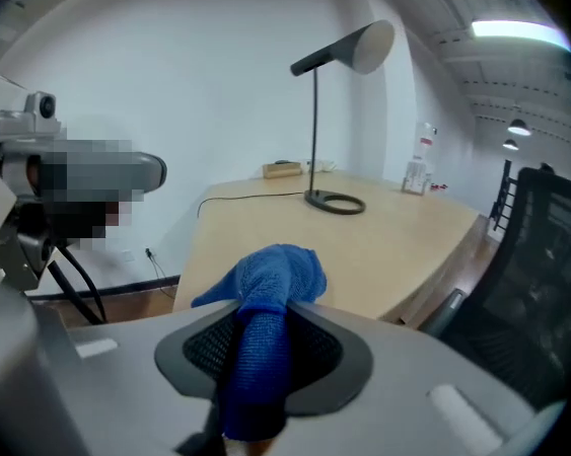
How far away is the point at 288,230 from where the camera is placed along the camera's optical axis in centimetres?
34.0

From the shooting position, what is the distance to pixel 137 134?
1.902ft

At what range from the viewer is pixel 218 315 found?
76mm

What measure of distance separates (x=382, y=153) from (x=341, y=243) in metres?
1.214

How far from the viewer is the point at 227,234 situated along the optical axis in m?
0.333

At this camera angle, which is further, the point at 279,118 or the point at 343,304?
the point at 279,118

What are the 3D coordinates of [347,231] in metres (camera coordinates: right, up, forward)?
(0.135, -0.008, 0.326)

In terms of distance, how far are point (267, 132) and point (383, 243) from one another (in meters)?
0.962

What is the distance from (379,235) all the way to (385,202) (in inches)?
10.14

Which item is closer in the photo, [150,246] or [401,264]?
[401,264]

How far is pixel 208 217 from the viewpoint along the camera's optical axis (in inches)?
17.08

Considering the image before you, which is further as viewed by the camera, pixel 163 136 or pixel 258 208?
pixel 163 136

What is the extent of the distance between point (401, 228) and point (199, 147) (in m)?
1.041

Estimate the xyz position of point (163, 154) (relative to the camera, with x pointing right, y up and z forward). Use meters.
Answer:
(-0.729, 0.451, 0.705)

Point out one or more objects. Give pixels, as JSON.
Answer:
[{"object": "cloth", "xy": [274, 279]}]

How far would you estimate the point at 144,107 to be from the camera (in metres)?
0.532

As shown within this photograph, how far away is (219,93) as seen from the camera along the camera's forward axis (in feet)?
2.248

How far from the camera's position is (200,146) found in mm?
781
